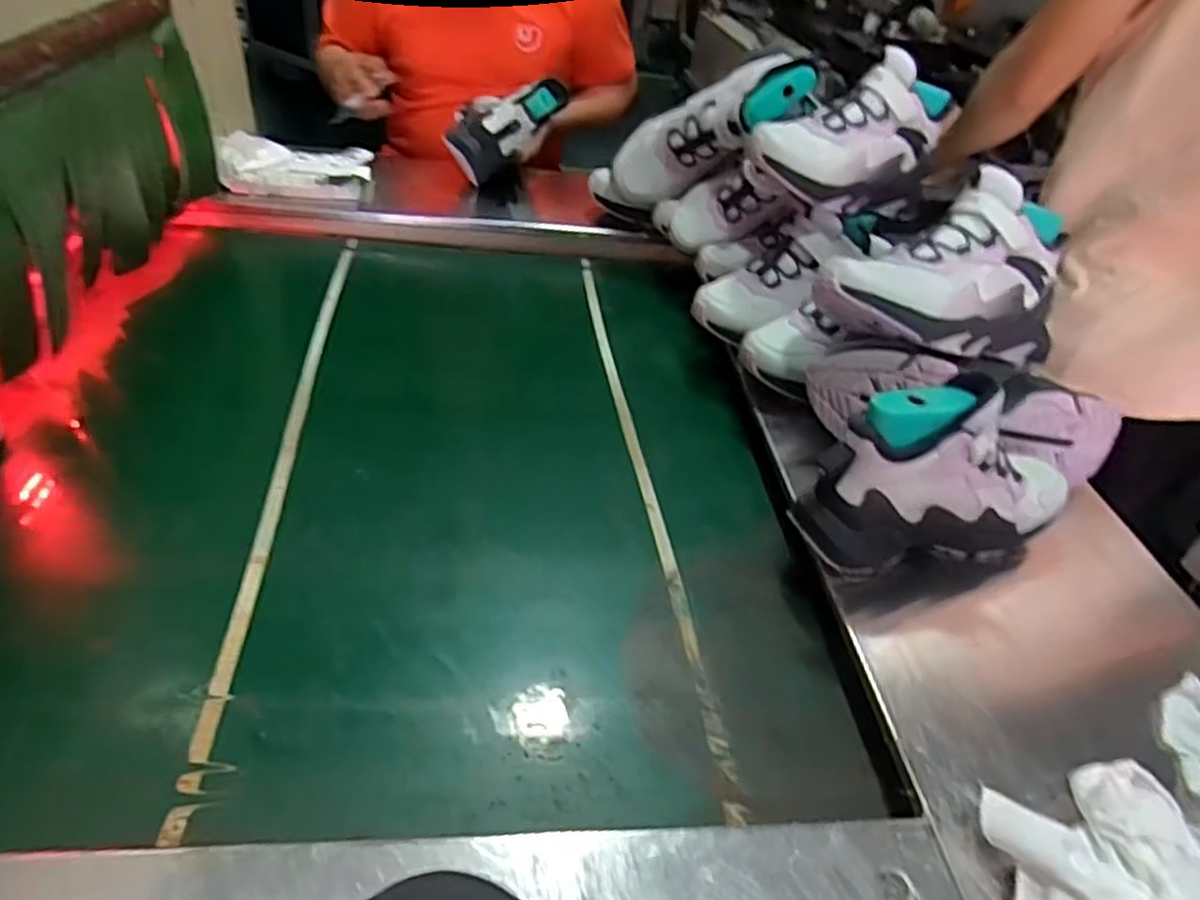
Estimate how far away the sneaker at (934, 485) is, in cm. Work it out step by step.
Edge pixels: (793, 501), (1105, 457)
True span parallel to the image plane ≈ 24.7 cm
Apparent span = √((1105 − 793)² + (501 − 457)²) = 315 px
Focal length ≈ 730 px
Depth = focal length × true span ÷ apparent span = 730 × 24.7 ÷ 315 = 57.2 cm
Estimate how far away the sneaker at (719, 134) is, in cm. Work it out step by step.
Edge pixels: (600, 202), (812, 57)
True span parallel to the image plane ≈ 31.0 cm
Apparent span = √((812 − 600)² + (202 − 57)²) = 257 px
Depth = focal length × true span ÷ apparent span = 730 × 31.0 ÷ 257 = 88.1 cm
